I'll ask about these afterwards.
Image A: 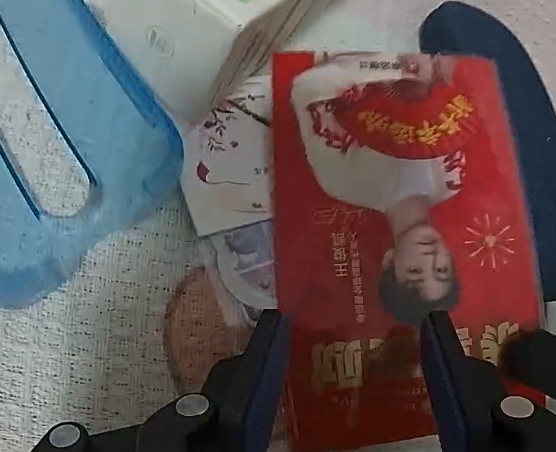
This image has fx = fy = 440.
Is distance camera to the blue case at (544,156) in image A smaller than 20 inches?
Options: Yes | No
Yes

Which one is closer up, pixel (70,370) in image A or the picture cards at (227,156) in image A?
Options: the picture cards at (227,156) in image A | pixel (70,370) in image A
pixel (70,370) in image A

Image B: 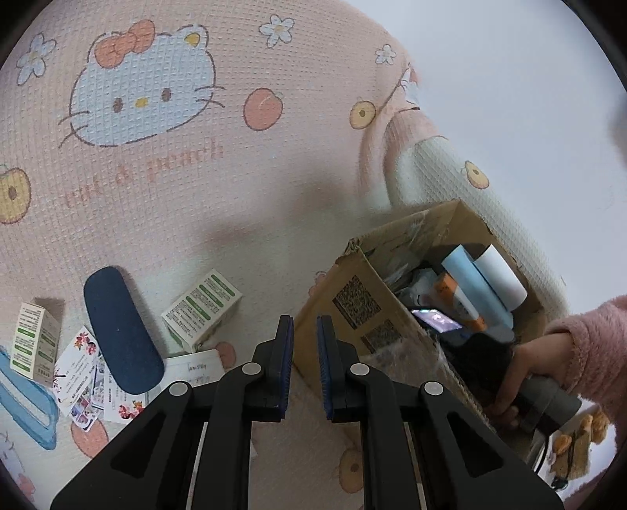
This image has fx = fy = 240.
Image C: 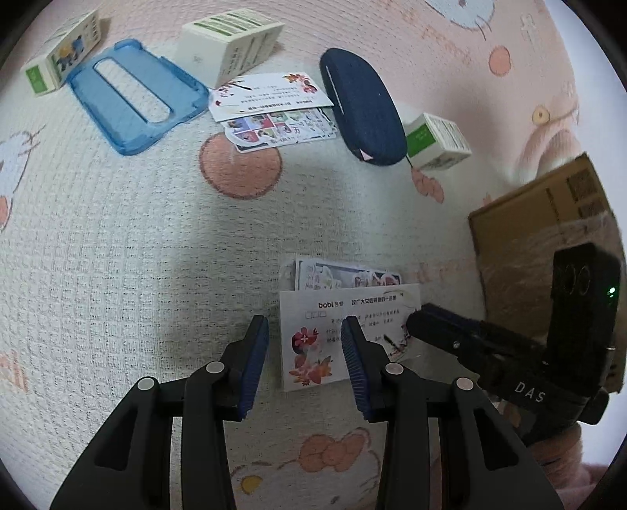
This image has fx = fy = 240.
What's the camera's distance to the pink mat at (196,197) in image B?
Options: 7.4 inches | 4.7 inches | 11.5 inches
11.5 inches

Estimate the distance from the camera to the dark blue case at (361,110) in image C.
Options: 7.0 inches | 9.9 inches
7.0 inches

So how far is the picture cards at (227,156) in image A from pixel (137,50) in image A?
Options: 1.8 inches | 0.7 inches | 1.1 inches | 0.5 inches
1.8 inches

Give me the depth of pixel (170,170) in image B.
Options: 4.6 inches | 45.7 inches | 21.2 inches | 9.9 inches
9.9 inches

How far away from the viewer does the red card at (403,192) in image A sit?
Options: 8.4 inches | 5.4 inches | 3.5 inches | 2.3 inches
5.4 inches

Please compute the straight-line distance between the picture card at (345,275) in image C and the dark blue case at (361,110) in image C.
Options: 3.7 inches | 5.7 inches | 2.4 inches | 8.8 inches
5.7 inches

